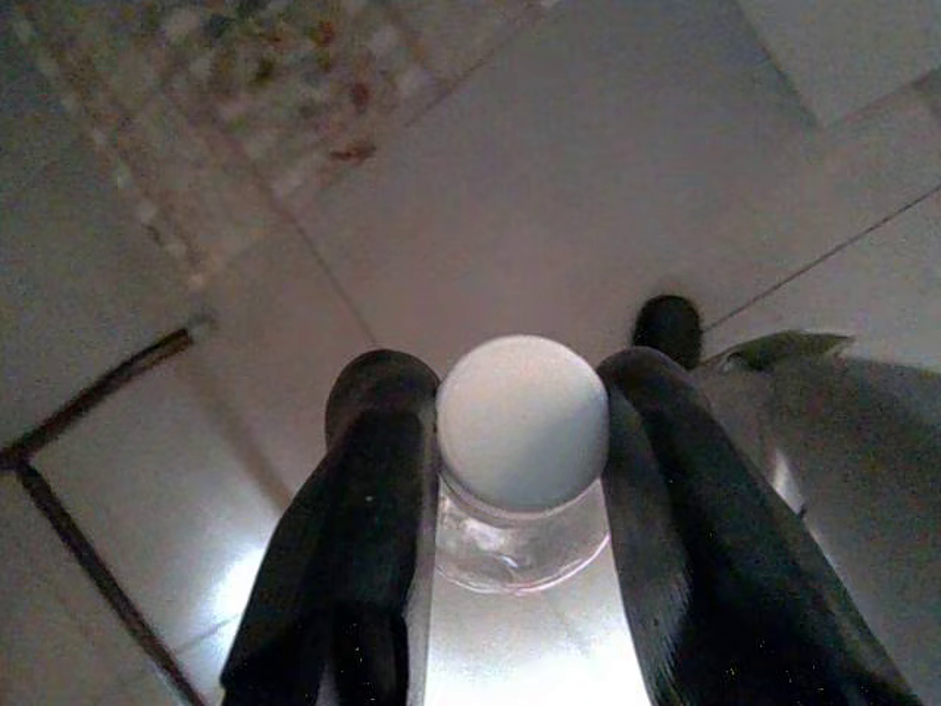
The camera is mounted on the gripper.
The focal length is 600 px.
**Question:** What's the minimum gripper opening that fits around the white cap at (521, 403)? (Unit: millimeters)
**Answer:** Around 25 mm across.

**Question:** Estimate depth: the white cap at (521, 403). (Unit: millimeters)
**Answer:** Approximately 88 mm.

